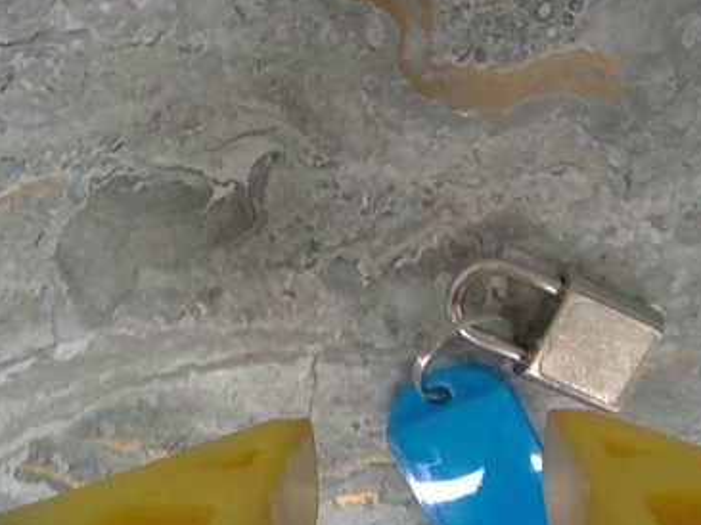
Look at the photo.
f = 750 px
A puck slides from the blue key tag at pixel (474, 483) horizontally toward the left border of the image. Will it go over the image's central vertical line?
yes
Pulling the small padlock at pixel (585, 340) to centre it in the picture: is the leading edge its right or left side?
left
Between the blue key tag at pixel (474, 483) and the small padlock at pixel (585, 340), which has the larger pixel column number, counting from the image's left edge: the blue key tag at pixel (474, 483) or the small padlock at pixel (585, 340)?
the small padlock
